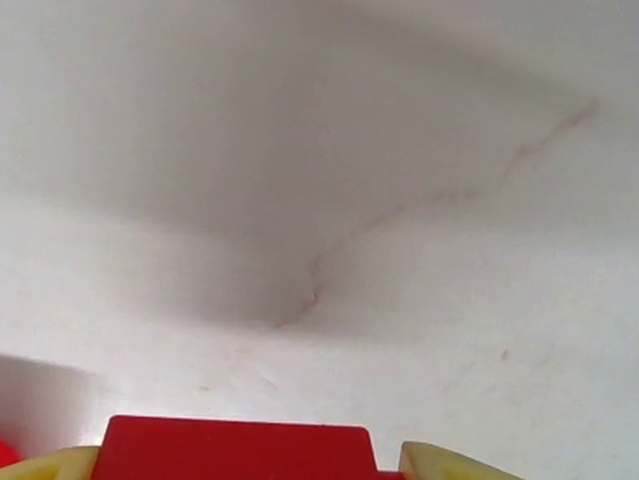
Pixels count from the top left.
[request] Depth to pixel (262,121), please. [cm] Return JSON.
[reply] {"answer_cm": 12.6}
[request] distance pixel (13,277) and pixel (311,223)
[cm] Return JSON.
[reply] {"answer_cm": 6.4}
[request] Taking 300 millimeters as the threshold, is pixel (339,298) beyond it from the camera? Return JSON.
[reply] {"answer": false}
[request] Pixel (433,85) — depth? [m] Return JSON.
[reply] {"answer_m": 0.128}
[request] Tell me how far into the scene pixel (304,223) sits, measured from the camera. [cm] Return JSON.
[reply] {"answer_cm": 13.2}
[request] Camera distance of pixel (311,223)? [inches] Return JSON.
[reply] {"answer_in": 5.2}
